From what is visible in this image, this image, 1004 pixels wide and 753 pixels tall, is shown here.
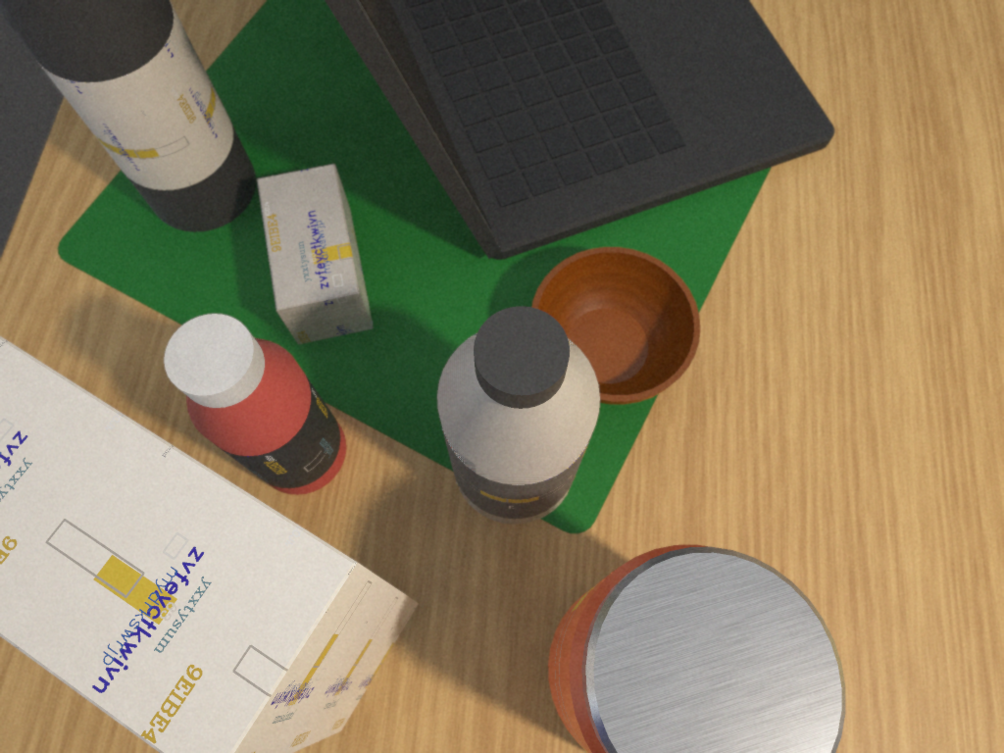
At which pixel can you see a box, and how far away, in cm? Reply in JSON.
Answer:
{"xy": [314, 254], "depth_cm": 36.2}

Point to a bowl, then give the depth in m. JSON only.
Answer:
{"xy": [624, 320], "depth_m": 0.392}

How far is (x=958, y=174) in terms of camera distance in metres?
0.430

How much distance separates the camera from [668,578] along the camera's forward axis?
0.719 feet

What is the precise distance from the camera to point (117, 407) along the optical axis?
1.246 ft

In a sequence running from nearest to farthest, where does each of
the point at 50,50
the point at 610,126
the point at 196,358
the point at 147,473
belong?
1. the point at 147,473
2. the point at 196,358
3. the point at 50,50
4. the point at 610,126

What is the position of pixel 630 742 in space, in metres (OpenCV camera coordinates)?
(0.035, 0.099, 0.204)

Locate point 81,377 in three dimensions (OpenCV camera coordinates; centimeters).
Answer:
(-21.5, 0.1, 38.5)

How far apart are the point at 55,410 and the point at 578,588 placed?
230 millimetres

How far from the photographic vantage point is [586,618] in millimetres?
233

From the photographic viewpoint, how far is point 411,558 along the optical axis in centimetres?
35.4

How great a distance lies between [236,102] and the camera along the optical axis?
0.446 meters

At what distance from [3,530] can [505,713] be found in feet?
0.706

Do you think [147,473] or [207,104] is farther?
[207,104]

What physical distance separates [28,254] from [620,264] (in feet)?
1.050

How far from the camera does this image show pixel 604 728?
0.674 ft

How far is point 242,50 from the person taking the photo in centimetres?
46.0

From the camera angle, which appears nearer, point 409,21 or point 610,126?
point 610,126

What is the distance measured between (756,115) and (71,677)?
415mm
